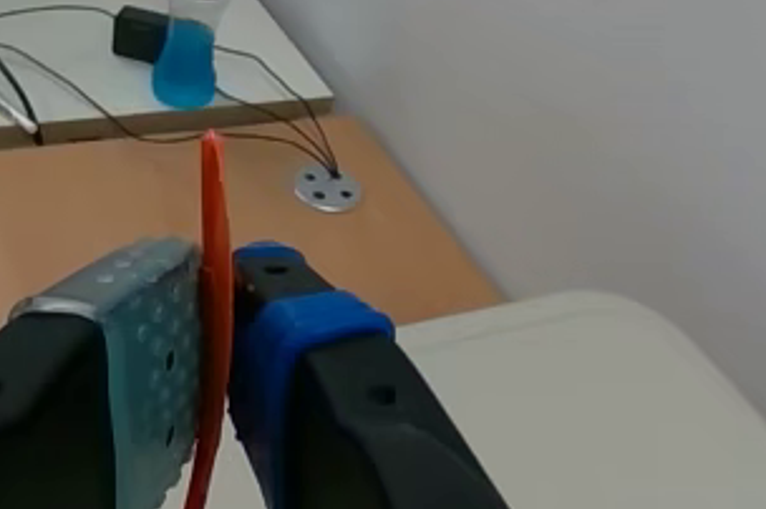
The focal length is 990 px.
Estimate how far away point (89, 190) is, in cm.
94.4
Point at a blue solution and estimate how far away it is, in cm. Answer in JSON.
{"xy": [185, 71], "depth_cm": 105.0}
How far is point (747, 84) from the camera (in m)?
0.683
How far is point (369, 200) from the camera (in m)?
1.020
